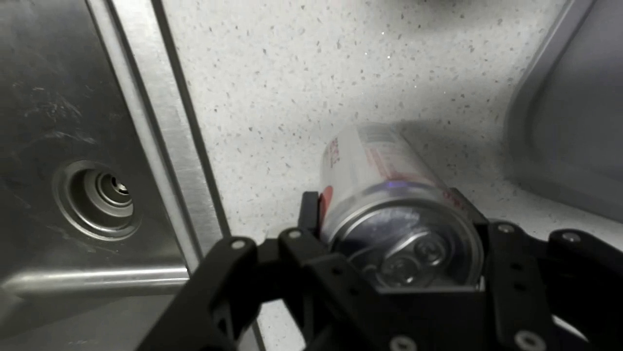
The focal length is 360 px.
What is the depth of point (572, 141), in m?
0.232
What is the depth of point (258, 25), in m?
0.223
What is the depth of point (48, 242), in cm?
49.2
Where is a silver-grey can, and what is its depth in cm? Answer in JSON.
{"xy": [396, 224], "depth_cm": 12.7}
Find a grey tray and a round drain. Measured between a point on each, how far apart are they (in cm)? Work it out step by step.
Grey tray: at (565, 111), depth ≈ 22.4 cm
Round drain: at (91, 194), depth ≈ 49.0 cm
Offset in the image plane ≈ 47.1 cm
Depth offset = 49.0 − 22.4 = 26.6 cm
Straight-line distance = √(offset in the image plane² + depth offset²) = √(47.1² + 26.6²) = 54.1 cm
